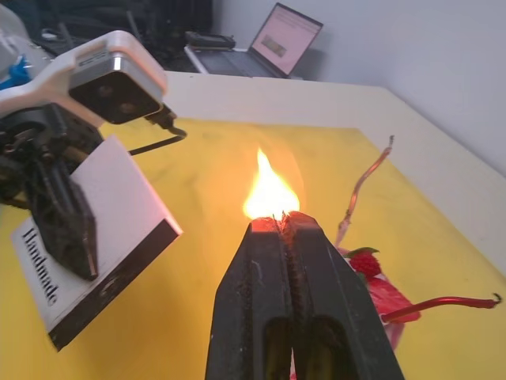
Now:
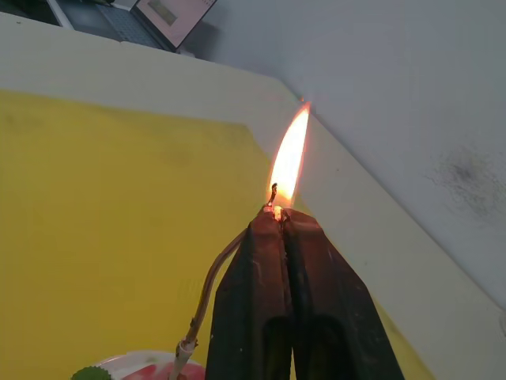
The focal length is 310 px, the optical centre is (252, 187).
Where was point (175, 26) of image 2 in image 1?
[285, 57]
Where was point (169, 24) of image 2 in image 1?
[280, 56]
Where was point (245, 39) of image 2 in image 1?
[349, 56]
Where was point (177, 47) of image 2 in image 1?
[288, 73]
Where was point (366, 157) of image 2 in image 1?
[483, 149]
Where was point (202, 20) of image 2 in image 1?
[309, 48]
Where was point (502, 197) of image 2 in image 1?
out of view
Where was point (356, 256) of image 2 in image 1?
[471, 231]
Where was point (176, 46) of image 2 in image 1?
[287, 73]
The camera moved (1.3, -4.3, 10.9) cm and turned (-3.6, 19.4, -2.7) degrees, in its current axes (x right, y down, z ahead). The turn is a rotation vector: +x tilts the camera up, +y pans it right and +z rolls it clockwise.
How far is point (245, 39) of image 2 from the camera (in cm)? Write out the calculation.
In image 1: (349, 56)
Lens distortion: small
Without the rotation = (349, 56) rotated by (3.6, -19.4, 2.7) degrees = (248, 42)
Shift in x = 248 − 245 = 3 px, too small to triangulate
Depth by eye ≈ 87.6 cm
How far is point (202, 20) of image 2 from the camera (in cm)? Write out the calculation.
In image 1: (309, 48)
Lens distortion: small
Without the rotation = (309, 48) rotated by (3.6, -19.4, 2.7) degrees = (210, 25)
Shift in x = 210 − 202 = 8 px, too small to triangulate
Depth by eye ≈ 104.9 cm
